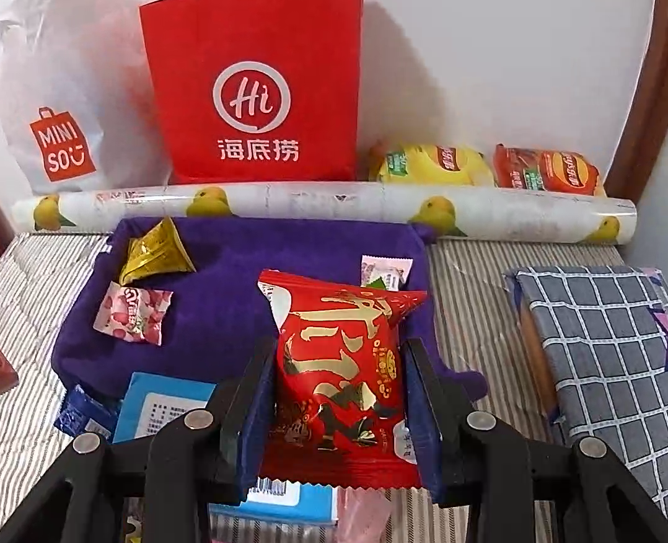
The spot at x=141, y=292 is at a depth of 0.344 m.
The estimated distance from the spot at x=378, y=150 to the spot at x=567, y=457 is 0.476 m.
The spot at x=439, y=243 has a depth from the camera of 0.441 m.
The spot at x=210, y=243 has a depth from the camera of 0.414 m.
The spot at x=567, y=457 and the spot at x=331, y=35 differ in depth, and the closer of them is the spot at x=567, y=457.
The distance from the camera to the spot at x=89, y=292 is 0.329 m.
